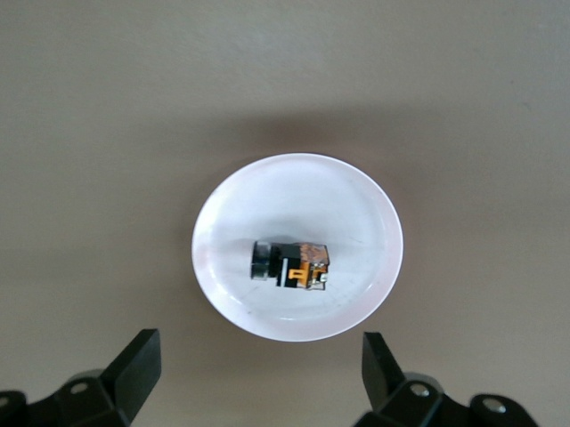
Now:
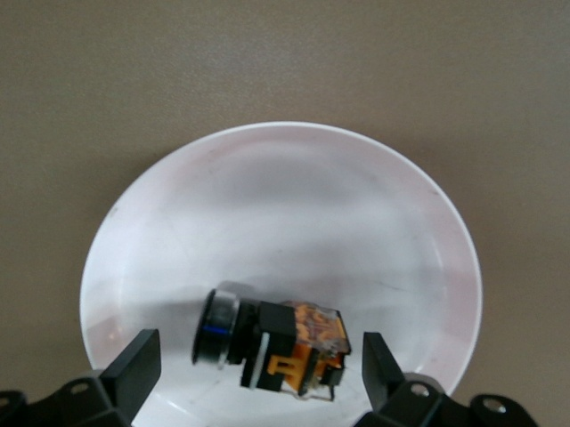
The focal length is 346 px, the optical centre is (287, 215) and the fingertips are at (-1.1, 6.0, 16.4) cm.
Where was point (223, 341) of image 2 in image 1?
[264, 266]
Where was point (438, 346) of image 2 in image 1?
[380, 274]
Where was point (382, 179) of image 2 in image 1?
[354, 182]
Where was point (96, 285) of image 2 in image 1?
[200, 232]
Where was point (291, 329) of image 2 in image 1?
[298, 256]
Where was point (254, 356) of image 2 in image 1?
[280, 270]
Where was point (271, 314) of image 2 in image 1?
[287, 250]
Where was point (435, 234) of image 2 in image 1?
[382, 213]
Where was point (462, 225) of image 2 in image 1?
[393, 210]
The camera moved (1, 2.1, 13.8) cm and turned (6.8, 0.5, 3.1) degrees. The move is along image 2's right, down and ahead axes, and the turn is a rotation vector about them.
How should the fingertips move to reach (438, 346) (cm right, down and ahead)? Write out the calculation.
Same point in image 1: (380, 274)
Lens distortion: small
With the camera's turn undone = (380, 274) rotated by (-6.8, -0.5, -3.1) degrees = (383, 312)
Shift in x = 383 - 438 = -55 px
Pixels from centre = 383 - 287 = 96 px
Depth = (focal length * move right - pixels from centre * move ahead) / shift = (346 * 1 - 96 * 13.8) / (-55) = (346 - 1324.8) / (-55) = -978.8 / (-55) = 17.8 cm
Right of the camera = (x - centre x) * depth / focal length = (438 - 287) * 17.8 / 346 = 7.8 cm
Down from the camera = (y - centre y) * depth / focal length = (346 - 215) * 17.8 / 346 = 6.7 cm
Offset = (right, down, depth) - fingertips = (7.8, 6.7, 17.8) - (-1.1, 6.0, 16.4) = (8.9, 0.7, 1.4) cm
Between the fingers? no
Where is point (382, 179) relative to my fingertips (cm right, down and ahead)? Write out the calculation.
Same point in image 1: (354, 182)
Lens distortion: small
With the camera's turn undone = (354, 182) rotated by (-6.8, -0.5, -3.1) degrees = (350, 220)
Shift in y = 220 - 179 = 41 px
Pixels from centre = 220 - 215 = 5 px
Depth = (focal length * move down - pixels from centre * move ahead) / shift = (346 * 2.1 - 5 * 13.8) / 41 = (726.6 - 69) / 41 = 657.6 / 41 = 16.0 cm
Right of the camera = (x - centre x) * depth / focal length = (382 - 287) * 16.0 / 346 = 4.4 cm
Down from the camera = (y - centre y) * depth / focal length = (179 - 215) * 16.0 / 346 = -1.7 cm
Offset = (right, down, depth) - fingertips = (4.4, -1.7, 16.0) - (-1.1, 6.0, 16.4) = (5.5, -7.7, -0.4) cm
Between the fingers? no
